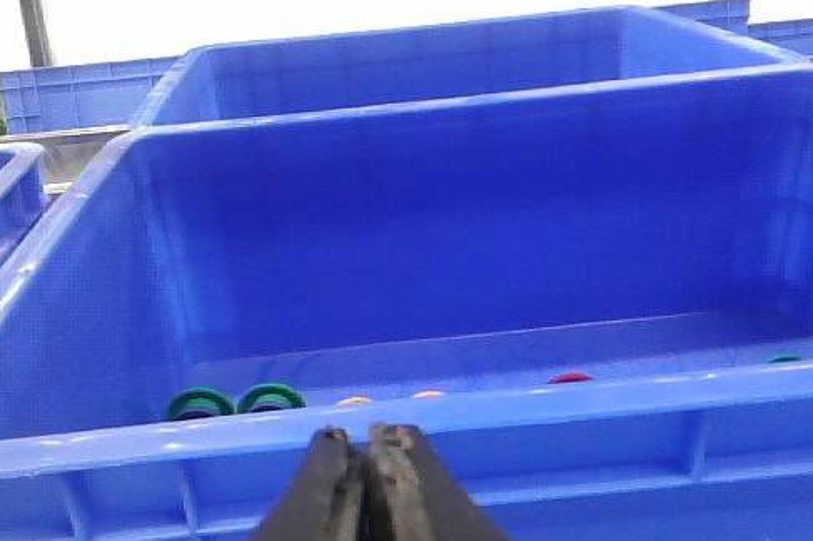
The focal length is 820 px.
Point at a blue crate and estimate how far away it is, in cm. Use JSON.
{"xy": [306, 74], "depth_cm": 79.1}
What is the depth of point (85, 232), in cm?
37.2
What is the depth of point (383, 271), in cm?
52.5
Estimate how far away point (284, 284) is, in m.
0.53
